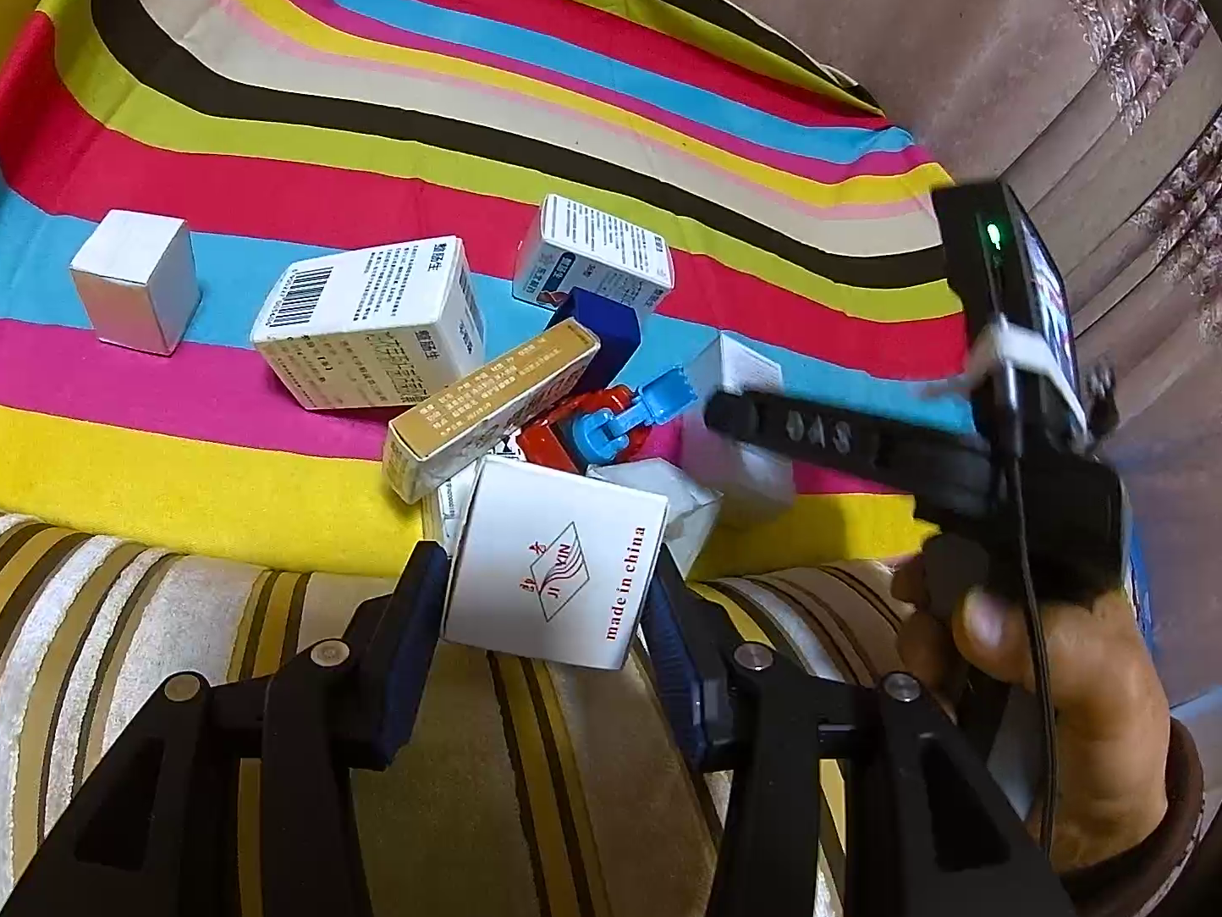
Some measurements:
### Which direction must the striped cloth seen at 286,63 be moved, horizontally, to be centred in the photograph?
right

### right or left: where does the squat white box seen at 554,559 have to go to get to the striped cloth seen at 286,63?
left

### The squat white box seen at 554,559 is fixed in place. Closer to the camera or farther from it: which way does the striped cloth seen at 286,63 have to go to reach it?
closer

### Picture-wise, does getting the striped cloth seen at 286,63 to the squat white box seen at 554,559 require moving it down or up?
down

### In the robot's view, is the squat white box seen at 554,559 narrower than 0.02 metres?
no

